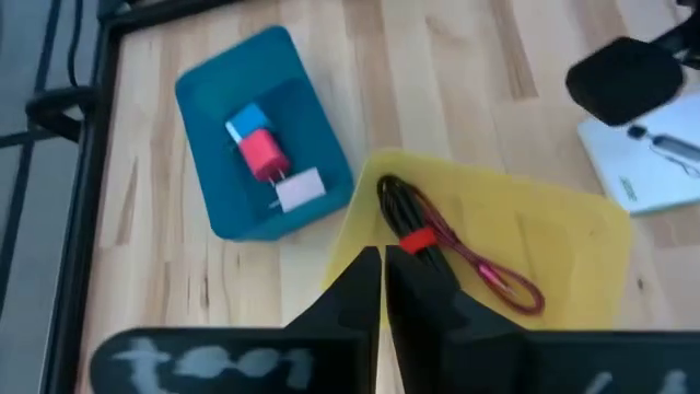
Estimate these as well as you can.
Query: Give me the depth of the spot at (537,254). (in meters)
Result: Estimated at 0.295 meters.
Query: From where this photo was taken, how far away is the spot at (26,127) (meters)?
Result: About 1.740 meters.
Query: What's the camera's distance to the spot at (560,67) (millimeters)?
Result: 335 millimeters from the camera.
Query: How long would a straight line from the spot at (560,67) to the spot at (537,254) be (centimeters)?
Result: They're about 18.2 centimeters apart.
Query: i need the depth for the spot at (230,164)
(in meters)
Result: Its depth is about 0.367 meters.
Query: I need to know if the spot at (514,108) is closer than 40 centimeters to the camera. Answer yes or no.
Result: yes
